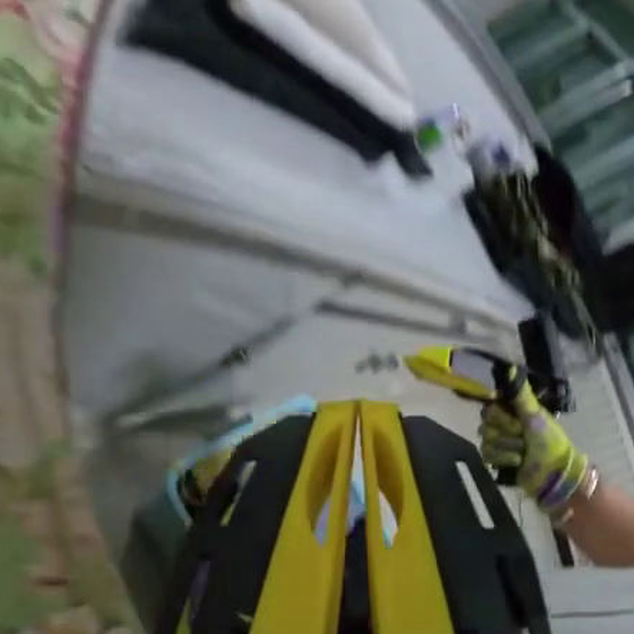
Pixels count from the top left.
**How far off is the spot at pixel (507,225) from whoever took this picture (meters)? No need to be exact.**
1.05 m.

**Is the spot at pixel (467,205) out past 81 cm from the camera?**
Yep.

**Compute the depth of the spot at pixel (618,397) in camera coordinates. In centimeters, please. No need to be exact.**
240 cm.

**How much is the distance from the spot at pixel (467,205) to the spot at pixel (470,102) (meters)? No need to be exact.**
0.29 m.

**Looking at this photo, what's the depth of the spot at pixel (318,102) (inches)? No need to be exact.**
18 in.

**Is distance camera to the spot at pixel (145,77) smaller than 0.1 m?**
Nope.

